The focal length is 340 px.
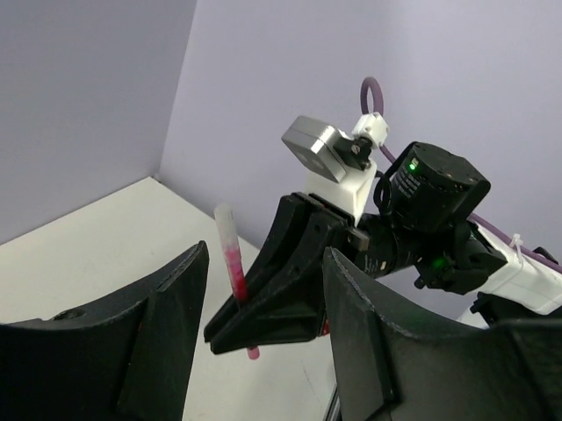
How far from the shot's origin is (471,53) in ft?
1.97

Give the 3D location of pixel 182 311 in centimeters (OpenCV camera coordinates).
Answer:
(-3.1, 3.2, 10.9)

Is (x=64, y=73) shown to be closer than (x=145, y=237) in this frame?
Yes

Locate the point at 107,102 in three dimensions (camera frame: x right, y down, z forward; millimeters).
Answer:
(-355, -228, 702)

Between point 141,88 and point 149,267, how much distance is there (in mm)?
402

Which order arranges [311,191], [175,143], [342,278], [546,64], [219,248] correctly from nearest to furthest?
[342,278] → [311,191] → [546,64] → [219,248] → [175,143]

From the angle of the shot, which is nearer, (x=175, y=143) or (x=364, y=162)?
(x=364, y=162)

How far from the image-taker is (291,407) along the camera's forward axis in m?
0.65

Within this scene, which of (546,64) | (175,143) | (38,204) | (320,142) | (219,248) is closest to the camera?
(320,142)

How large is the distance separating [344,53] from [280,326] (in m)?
0.60

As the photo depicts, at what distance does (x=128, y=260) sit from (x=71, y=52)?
1.364 feet

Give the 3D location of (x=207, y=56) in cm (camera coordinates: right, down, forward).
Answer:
(-17.0, -36.9, 80.7)

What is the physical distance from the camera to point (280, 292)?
0.790 feet

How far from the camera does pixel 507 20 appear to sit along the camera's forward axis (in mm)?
563

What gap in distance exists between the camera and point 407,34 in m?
0.63

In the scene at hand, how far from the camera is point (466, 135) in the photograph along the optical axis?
2.162 ft

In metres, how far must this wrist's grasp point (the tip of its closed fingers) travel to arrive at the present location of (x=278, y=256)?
0.11

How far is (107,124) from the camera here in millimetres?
737

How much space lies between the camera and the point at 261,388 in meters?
0.65

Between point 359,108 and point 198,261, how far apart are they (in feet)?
2.18

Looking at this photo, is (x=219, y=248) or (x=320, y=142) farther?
(x=219, y=248)

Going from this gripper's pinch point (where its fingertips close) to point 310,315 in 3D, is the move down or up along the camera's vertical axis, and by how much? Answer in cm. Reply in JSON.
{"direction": "down", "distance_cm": 5.9}

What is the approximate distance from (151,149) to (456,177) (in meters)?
0.84

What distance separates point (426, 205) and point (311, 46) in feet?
1.81

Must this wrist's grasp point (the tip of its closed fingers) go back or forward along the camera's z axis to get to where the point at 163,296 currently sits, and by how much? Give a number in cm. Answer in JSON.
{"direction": "back", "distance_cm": 5.8}

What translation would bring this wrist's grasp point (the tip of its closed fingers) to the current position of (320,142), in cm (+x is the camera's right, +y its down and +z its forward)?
(3.2, -6.4, 7.8)

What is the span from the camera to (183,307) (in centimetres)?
11.1
